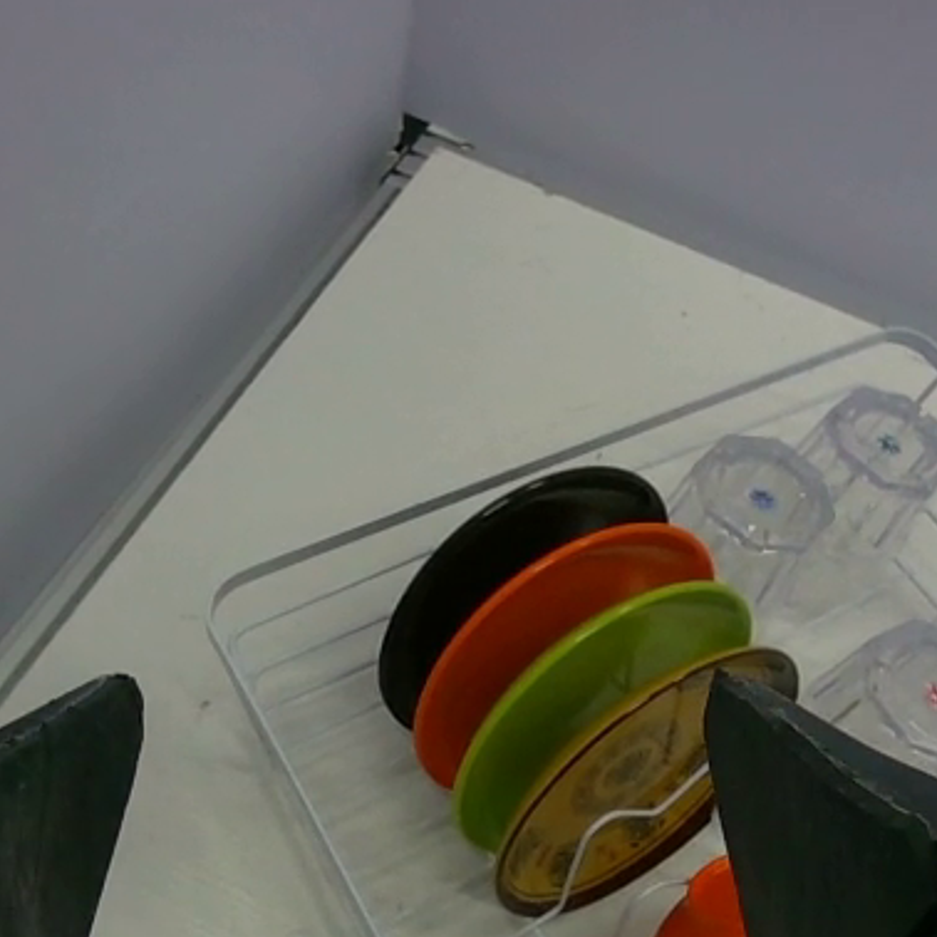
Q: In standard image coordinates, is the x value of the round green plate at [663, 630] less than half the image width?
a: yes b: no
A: b
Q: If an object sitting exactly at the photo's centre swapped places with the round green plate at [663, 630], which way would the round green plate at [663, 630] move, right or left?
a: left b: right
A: a
